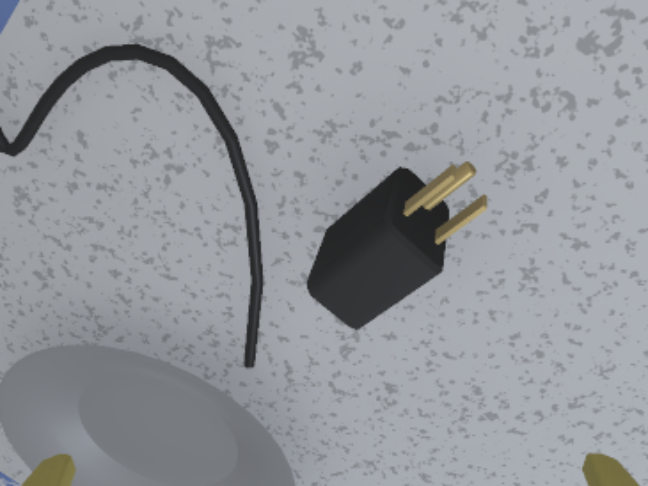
- I'd like the distance from the camera to the plate @ x=148, y=446.
- 32 cm
- Is the separation between the plug @ x=387, y=243 and the camera under 30 cm? Return a boolean.
- true
- Tell me the distance between the camera and pixel x=393, y=368.
- 26 cm
- How far into the scene is pixel x=94, y=156, counting from the camera?
- 23 cm
